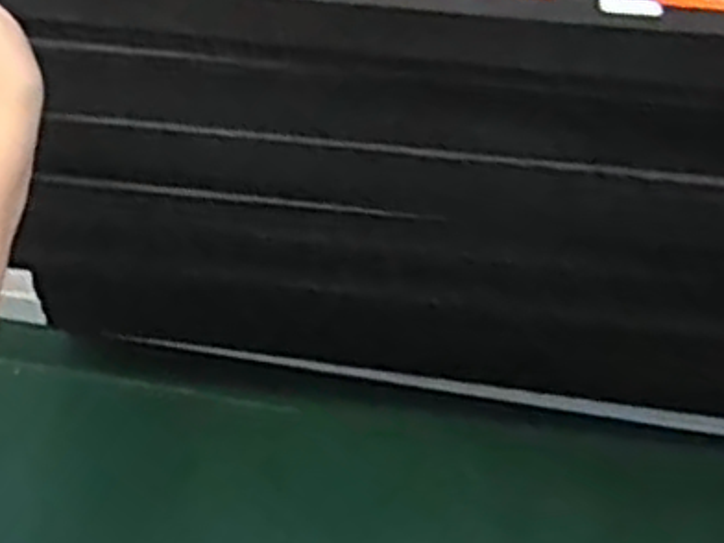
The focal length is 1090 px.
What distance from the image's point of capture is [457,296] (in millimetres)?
486

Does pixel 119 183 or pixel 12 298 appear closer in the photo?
pixel 119 183

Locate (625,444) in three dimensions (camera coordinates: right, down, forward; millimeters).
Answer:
(125, 82, 548)

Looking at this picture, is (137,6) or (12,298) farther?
(12,298)

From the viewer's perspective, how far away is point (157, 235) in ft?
1.544

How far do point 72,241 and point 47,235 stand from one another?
12 mm

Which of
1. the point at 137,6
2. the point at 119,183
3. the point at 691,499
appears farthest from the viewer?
the point at 691,499

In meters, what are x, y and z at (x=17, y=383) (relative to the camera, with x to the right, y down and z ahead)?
(-0.177, 0.058, 0.549)

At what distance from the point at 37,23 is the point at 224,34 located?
7.4cm

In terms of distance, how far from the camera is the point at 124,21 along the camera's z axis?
0.400m

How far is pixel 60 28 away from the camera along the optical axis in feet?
1.329

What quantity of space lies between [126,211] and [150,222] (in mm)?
11

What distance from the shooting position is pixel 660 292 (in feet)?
1.543

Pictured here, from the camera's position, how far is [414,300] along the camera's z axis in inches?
19.35

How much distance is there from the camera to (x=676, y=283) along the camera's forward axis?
0.465 m

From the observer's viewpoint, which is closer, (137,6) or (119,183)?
(137,6)

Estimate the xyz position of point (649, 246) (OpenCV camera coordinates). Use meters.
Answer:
(0.114, -0.011, 0.451)

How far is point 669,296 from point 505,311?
0.067 m

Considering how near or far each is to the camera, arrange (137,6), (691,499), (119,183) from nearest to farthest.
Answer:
(137,6) → (119,183) → (691,499)

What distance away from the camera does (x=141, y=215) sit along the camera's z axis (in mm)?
462

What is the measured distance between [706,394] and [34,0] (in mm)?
342

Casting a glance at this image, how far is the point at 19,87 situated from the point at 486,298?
0.218 m

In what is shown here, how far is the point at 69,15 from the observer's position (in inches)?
15.80
